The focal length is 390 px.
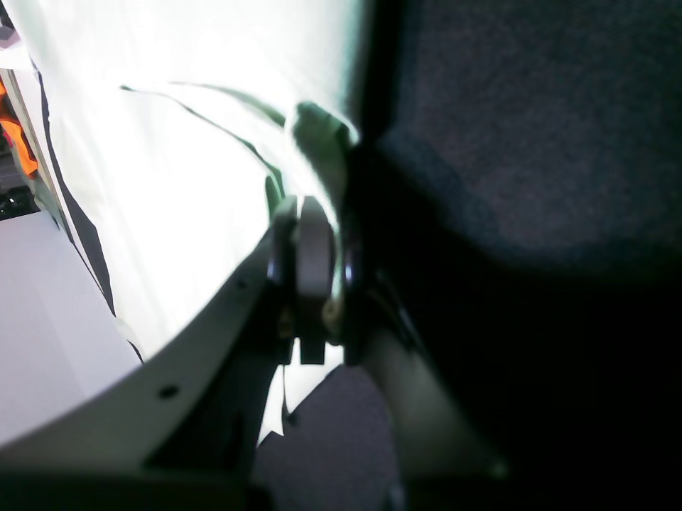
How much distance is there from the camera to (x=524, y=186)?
83 mm

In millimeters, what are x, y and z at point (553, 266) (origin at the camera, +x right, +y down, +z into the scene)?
(45, 2, 85)

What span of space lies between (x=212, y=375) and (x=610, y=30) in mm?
84

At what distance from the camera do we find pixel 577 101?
0.071 meters

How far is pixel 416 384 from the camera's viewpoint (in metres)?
0.068

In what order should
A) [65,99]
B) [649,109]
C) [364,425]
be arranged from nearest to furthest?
[649,109] < [364,425] < [65,99]

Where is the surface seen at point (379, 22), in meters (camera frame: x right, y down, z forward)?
(0.009, -0.055, 0.093)

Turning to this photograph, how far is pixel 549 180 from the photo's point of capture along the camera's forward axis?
0.079m

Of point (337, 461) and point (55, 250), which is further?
point (55, 250)

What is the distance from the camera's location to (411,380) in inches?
2.78

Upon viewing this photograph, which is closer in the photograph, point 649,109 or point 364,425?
point 649,109

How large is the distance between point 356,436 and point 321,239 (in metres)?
0.114

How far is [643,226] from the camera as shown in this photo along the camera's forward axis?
0.232ft

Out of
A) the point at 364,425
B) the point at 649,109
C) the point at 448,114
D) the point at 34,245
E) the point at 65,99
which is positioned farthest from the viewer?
the point at 34,245

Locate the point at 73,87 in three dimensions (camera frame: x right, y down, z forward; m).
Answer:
(-0.213, -0.134, 0.299)

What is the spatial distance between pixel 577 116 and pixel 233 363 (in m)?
0.075

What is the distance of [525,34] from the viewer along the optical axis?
0.237 feet

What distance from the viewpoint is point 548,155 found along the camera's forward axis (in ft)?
0.253

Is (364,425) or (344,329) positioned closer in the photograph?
(344,329)

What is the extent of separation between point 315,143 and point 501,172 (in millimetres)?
47

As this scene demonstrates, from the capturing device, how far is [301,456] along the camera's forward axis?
0.226 meters

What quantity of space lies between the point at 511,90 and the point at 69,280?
3.037 ft
